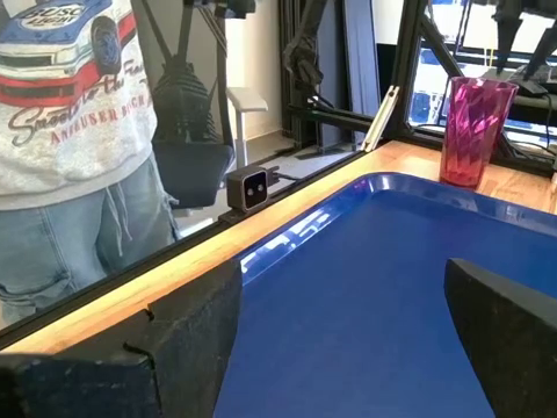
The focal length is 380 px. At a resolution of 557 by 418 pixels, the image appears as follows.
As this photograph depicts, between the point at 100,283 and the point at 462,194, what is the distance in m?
0.46

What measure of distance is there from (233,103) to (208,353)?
1332 mm

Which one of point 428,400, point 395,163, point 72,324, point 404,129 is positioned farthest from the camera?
point 404,129

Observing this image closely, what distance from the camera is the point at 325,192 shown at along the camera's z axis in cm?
54.9

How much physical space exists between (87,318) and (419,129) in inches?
26.97

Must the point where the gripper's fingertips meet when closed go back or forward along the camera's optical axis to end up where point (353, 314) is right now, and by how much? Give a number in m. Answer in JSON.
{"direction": "forward", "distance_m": 0.224}

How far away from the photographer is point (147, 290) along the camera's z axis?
35.8 centimetres

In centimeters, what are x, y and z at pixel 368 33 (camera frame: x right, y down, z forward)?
(70.6, -137.7, 289.4)

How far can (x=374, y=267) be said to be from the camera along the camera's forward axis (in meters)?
0.39

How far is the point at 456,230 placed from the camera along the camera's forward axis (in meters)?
0.46

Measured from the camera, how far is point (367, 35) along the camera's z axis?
2.89m

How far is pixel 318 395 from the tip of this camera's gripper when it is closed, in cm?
18.9

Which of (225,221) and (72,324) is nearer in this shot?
(72,324)

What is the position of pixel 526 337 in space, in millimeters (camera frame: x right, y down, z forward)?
(48, 25, 68)

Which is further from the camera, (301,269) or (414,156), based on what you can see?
(414,156)

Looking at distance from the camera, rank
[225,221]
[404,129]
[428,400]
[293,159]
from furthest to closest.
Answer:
[293,159]
[404,129]
[225,221]
[428,400]

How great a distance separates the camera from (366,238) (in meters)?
0.44

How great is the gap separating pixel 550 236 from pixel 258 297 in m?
0.38

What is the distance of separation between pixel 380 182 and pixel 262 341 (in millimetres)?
335

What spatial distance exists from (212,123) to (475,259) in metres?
1.24

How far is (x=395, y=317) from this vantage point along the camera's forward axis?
0.33 m

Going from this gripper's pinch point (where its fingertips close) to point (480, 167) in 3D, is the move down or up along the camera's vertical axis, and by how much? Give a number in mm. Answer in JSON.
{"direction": "up", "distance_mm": 83}

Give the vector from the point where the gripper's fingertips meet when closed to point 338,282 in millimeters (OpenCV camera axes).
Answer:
(40, 54, 263)

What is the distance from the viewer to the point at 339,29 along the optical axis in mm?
2757

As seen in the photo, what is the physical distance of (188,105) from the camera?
1455 millimetres

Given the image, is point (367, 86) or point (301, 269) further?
point (367, 86)

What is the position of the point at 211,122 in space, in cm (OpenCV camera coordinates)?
(-25.4, -33.4, 148.5)
